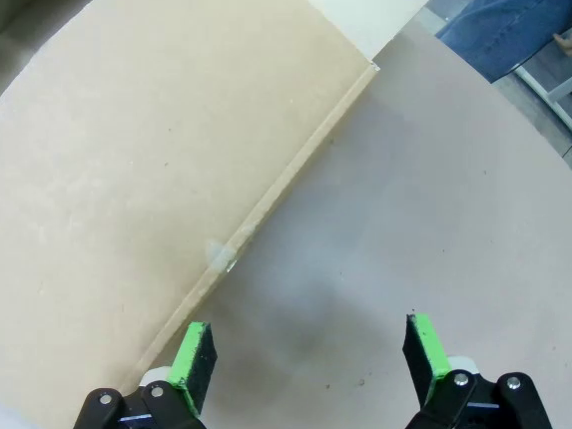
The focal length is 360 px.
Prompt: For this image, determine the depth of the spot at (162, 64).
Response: I'd estimate 13.7 cm.

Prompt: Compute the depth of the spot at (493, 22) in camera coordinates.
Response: Depth: 70.1 cm.

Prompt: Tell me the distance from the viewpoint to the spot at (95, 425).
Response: I'd say 7.4 cm.

